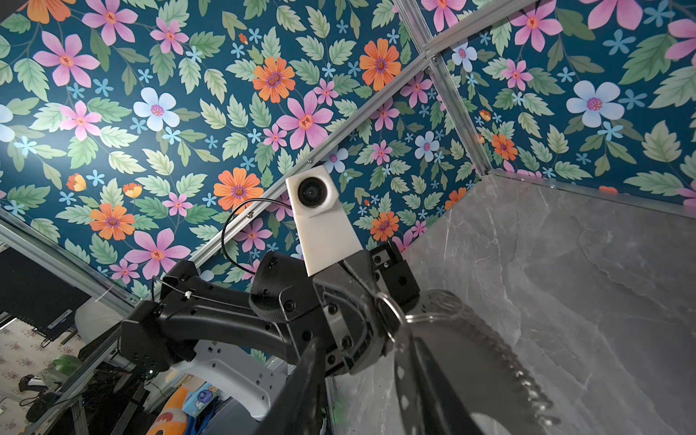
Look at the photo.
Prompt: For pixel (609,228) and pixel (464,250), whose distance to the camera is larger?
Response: pixel (464,250)

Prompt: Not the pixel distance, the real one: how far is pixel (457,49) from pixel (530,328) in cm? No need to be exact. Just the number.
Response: 61

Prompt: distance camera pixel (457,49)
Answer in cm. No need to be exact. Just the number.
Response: 62

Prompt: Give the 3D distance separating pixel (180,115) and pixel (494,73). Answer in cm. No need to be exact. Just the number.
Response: 75

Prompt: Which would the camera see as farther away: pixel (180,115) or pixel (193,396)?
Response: pixel (193,396)

